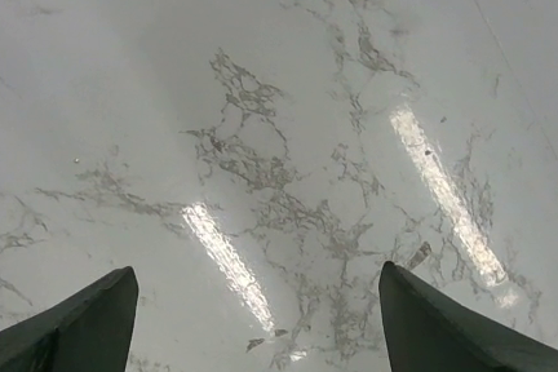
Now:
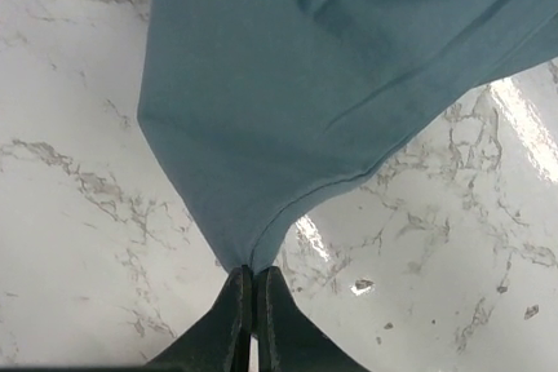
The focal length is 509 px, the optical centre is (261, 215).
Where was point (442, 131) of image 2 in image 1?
hidden
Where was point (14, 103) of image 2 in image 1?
[51, 281]
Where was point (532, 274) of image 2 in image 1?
out of view
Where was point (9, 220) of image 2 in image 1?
out of view
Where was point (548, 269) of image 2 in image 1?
out of view
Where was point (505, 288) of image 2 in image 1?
out of view
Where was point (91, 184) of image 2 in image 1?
hidden
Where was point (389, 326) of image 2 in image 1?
out of view
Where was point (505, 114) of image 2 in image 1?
hidden
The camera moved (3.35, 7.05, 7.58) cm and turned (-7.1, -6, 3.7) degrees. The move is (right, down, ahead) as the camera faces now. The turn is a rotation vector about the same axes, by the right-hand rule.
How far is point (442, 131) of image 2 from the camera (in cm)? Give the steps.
In image 1: hidden, so can't triangulate
Depth by eye ≈ 27.2 cm
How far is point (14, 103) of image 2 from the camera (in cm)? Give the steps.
In image 1: (51, 281)
Lens distortion: small
With the camera's turn undone = (51, 281) rotated by (7.1, 6, -3.7) degrees = (115, 227)
Parallax in y = 227 − 103 = 124 px
Pixels from centre = 227 − 215 = 12 px
Depth = (focal length × move down − pixels from centre × move ahead) ÷ parallax = (509 × 7.05 − 12 × 7.58) ÷ 124 = (3588.45 − 90.96) ÷ 124 = 3497.49 ÷ 124 = 28.2 cm
